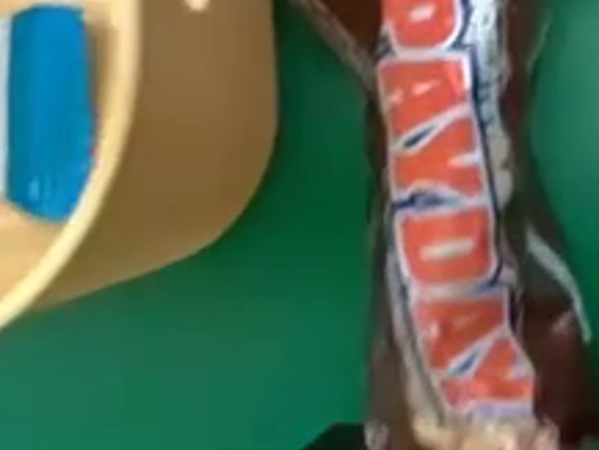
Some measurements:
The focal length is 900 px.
what is distance between point (293,222) and point (6,186)
Give it in cm.
About 4.6 cm.
Point (6,186) — depth (cm)?
Close to 15.0 cm.
Depth of point (211,84) from the viewer (cm)?
Approximately 10.6 cm.
Can you tell how far point (293,222) is from the camera (cm)?
14.5 cm.
Camera distance of point (263,120) (cm)?
Point (263,120) sits about 13.0 cm away.
Could you estimate how far point (282,437) is from the camera (cm)?
About 14.5 cm from the camera.
What distance is point (186,280) from the camera at (cm)?
Roughly 15.2 cm from the viewpoint.
